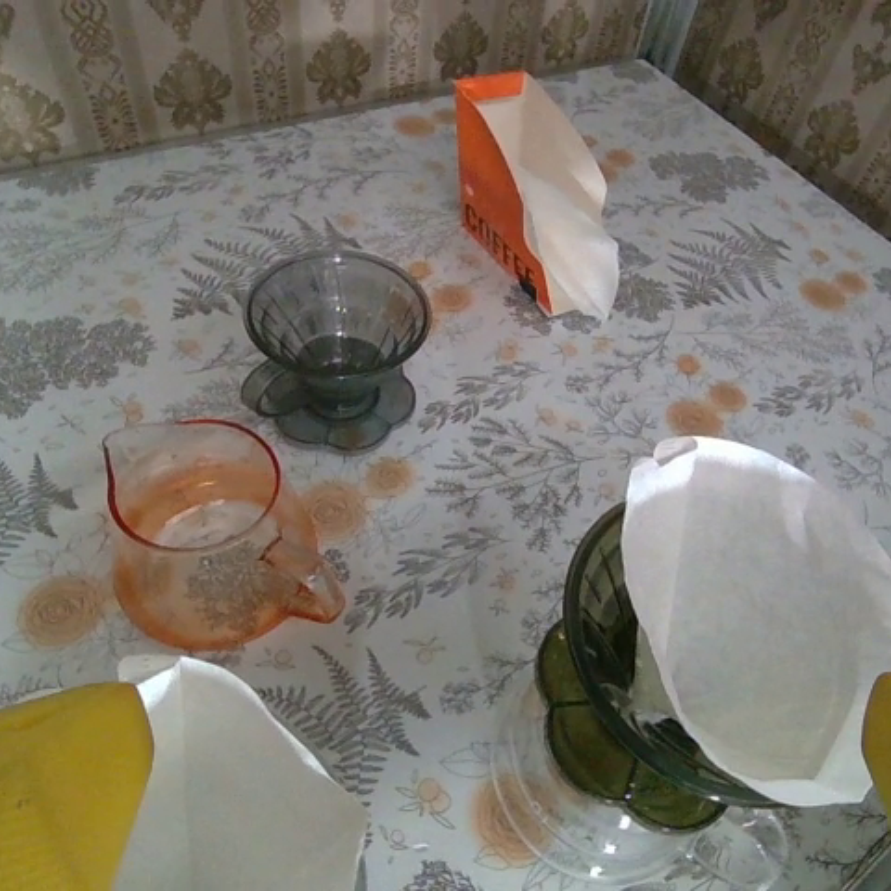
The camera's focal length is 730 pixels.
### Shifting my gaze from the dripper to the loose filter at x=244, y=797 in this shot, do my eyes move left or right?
Left

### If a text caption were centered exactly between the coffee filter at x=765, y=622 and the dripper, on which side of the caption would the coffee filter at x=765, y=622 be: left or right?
Right

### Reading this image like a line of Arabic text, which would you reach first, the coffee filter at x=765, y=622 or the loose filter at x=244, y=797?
The coffee filter

